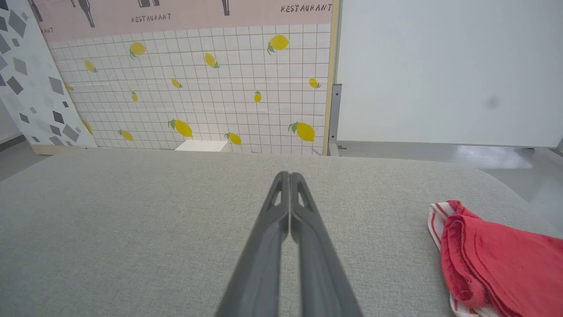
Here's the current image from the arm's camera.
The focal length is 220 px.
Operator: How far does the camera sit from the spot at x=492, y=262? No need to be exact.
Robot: Around 9 inches.
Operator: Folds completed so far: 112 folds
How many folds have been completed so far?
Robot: 112 folds
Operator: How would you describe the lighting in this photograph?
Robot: The scene is brightly and fairly evenly lit.
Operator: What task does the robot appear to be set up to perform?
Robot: Possibly handling or folding cloth
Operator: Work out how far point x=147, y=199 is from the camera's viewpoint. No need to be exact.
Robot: 14 inches.
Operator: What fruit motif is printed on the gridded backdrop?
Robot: Yellow lemons
